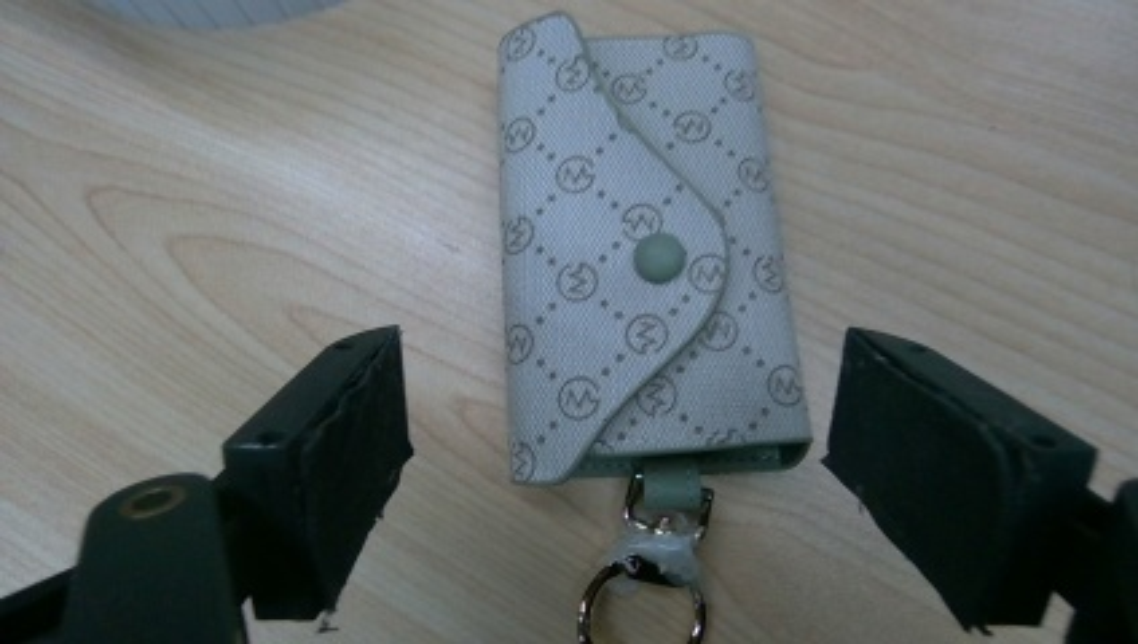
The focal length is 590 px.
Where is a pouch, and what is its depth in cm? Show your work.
Location: (645, 256)
Opposite edges: (503, 250), (780, 238)
Apparent span = √((780 - 503)² + (250 - 238)²) = 277 px
Physical span ≈ 6.0 cm
Distance from the camera = focal length · physical span / apparent span = 590 · 6.0 / 277 = 12.8 cm
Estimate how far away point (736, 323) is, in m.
0.121
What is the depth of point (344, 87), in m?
0.161
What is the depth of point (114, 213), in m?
0.155
